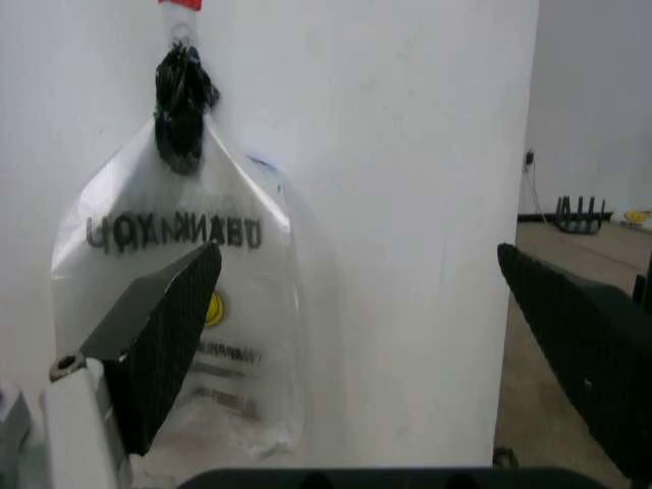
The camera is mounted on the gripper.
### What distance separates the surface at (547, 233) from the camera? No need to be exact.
2.33 m

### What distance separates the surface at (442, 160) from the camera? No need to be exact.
0.50 m

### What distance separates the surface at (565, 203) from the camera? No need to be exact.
2.39 m

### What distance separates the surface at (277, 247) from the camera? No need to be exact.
0.43 m

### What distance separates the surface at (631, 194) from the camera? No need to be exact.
2.41 m

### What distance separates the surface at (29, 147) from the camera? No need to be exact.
0.47 m

